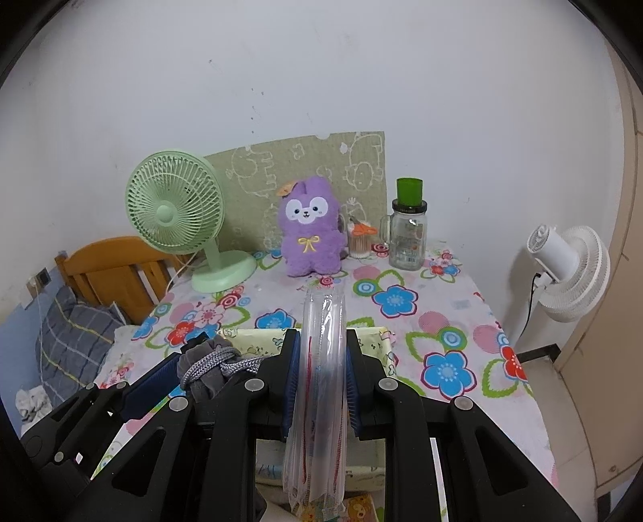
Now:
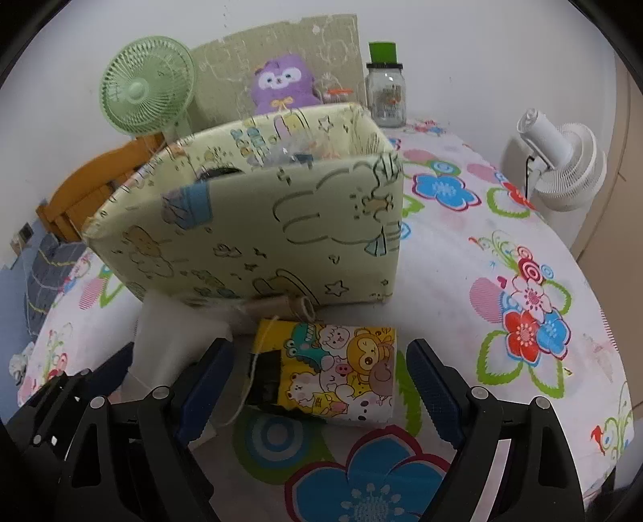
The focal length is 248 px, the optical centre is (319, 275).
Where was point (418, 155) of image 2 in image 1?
[431, 320]
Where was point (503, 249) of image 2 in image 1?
hidden
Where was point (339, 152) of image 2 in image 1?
hidden
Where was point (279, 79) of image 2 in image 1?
[306, 212]
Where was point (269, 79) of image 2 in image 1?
[297, 210]
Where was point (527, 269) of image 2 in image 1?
hidden
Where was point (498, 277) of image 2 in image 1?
hidden
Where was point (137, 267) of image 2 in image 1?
hidden
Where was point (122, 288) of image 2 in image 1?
hidden
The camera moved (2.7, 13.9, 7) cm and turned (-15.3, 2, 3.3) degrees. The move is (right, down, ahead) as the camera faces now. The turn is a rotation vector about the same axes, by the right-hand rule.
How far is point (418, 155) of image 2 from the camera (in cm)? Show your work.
Match in image 1: (431, 320)
Lens distortion: too large to triangulate
Depth by eye ~ 31.2 cm
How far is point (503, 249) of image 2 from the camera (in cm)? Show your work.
Match in image 1: hidden, so can't triangulate
Depth by eye ~ 17.3 cm
